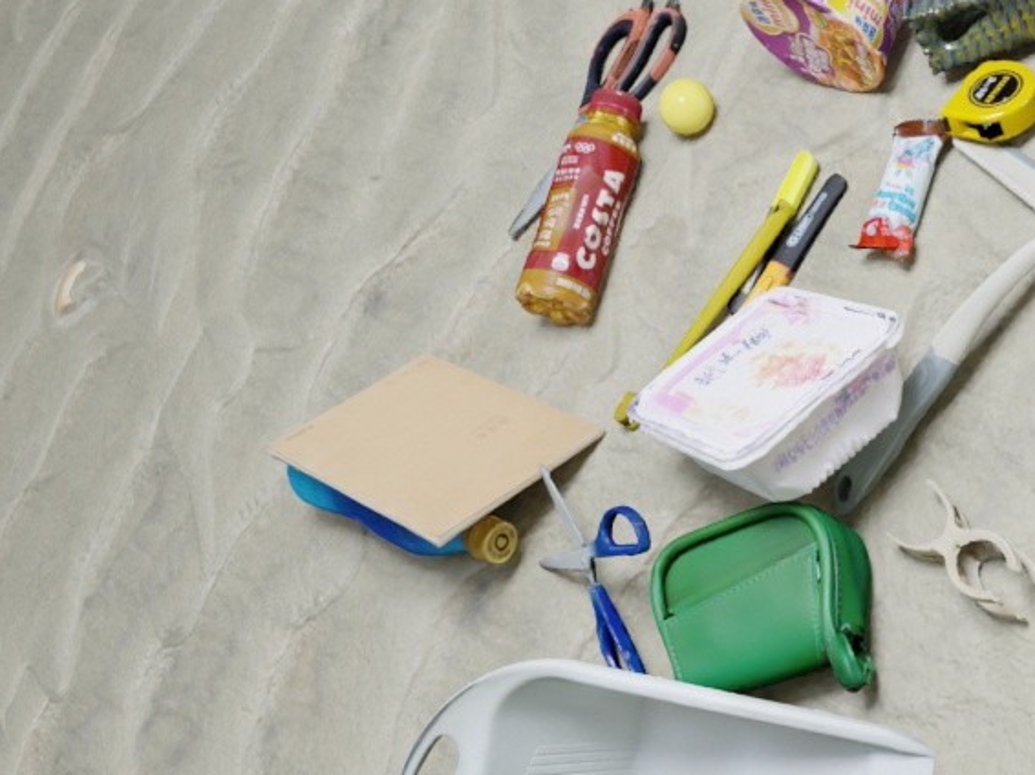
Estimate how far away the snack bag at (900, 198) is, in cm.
108.5
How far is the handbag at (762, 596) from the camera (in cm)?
98.8
